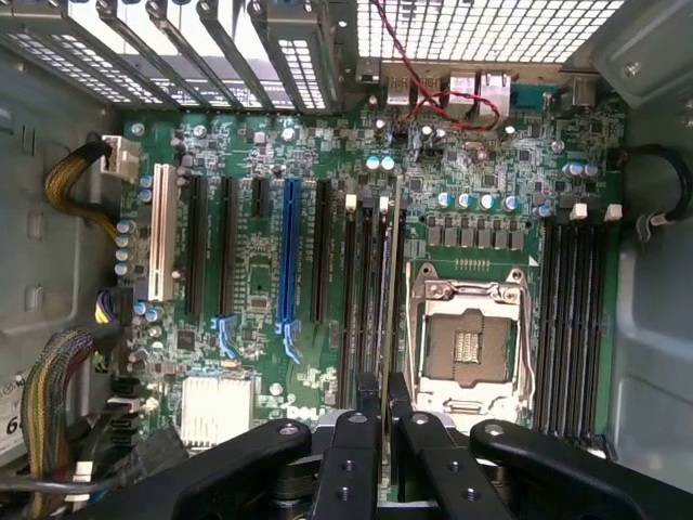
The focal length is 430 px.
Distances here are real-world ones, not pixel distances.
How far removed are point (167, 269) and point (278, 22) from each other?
0.550 ft

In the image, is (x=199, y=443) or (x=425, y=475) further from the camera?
(x=199, y=443)

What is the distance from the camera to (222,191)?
0.877ft

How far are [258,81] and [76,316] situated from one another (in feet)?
0.578

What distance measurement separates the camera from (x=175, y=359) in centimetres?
28.1

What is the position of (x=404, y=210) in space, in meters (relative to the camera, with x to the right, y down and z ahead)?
(0.035, -0.032, 0.254)

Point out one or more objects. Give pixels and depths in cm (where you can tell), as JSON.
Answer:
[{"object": "empty processor socket", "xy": [466, 335], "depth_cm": 26.8}, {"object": "ram", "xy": [393, 267]}, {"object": "motherboard", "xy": [260, 281], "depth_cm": 27.7}]

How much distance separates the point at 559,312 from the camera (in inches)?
10.34

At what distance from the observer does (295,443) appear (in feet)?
0.320

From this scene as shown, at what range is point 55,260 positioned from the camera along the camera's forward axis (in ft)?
0.776

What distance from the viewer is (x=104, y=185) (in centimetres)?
27.3

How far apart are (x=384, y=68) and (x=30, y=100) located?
186 mm

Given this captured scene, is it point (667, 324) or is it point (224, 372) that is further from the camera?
point (224, 372)

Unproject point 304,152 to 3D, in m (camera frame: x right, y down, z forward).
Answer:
(-0.026, -0.073, 0.275)

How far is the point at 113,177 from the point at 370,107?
0.566ft

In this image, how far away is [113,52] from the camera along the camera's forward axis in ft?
0.649

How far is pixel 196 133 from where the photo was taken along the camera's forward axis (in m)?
0.276

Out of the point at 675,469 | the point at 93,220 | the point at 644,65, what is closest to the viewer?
the point at 644,65
